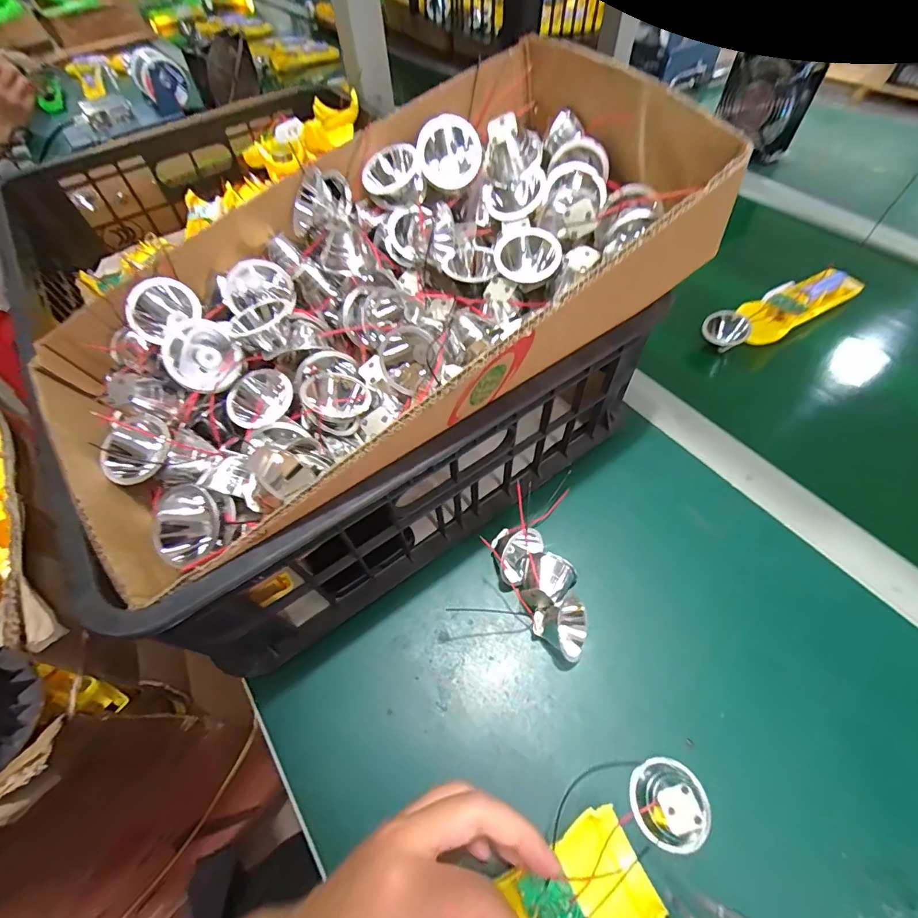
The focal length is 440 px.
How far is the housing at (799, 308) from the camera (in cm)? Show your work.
Endpoints: (745, 339), (863, 284)
Actual size ≈ 14.2 cm
Size in the image = √((863 − 745)² + (339 − 284)²) = 130 px
Distance = focal length × actual size ÷ size in the image = 440 × 14.2 ÷ 130 = 48.1 cm
